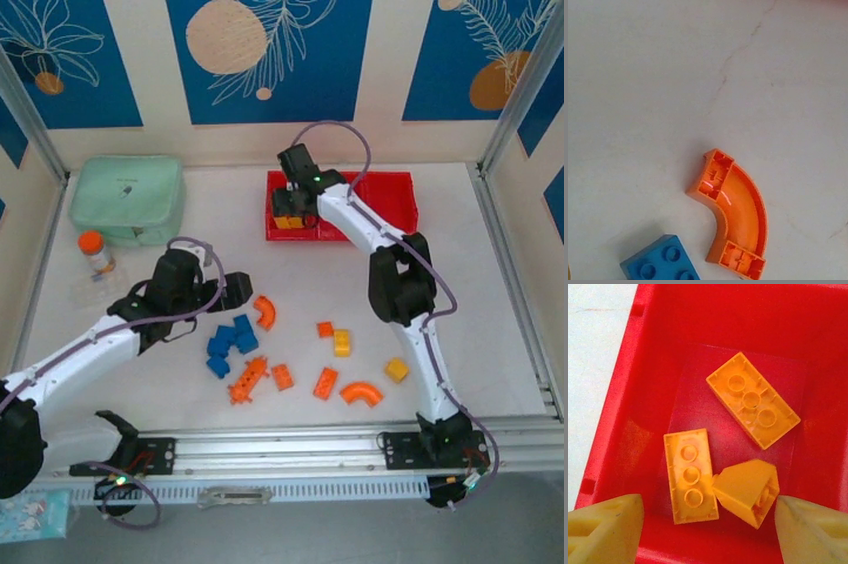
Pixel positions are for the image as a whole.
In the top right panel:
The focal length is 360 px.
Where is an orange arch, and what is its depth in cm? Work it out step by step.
Location: (732, 215)
Edges: (712, 149), (748, 279)
Size in pixels = √((748 − 712)² + (279 − 149)²) = 135 px
True size ≈ 8.4 cm
Distance from the camera = focal length × true size ÷ size in pixels = 360 × 8.4 ÷ 135 = 22.4 cm
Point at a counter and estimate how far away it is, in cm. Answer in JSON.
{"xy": [630, 47], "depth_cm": 23.8}
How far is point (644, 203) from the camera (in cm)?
21.9
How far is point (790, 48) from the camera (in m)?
0.313
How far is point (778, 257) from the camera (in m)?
0.257
